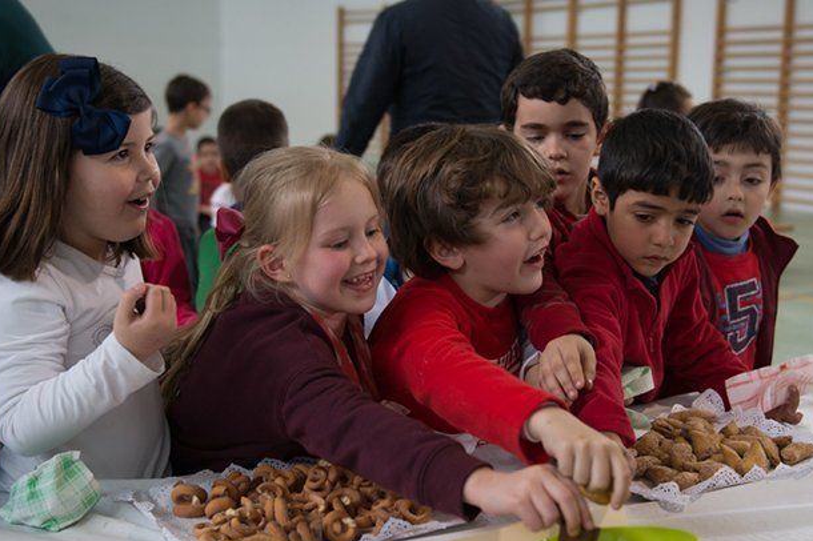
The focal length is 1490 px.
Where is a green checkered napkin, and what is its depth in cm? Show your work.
Position in the image: (52, 493)
Edge pixels: (3, 517), (92, 475)
Size in pixels = √((92 − 3)² + (517 − 475)²) = 98 px
True size ≈ 9.7 cm
Depth = focal length × true size / size in pixels = 1490 × 9.7 / 98 = 147.5 cm
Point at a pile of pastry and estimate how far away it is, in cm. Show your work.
Position in the image: (291, 507)
Edge pixels: (173, 507), (427, 507)
Size in pixels = 427 − 173 = 254 px
True size ≈ 24.7 cm
Depth = focal length × true size / size in pixels = 1490 × 24.7 / 254 = 144.9 cm
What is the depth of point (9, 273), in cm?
160.5
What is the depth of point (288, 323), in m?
1.59
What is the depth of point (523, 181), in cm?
174.2
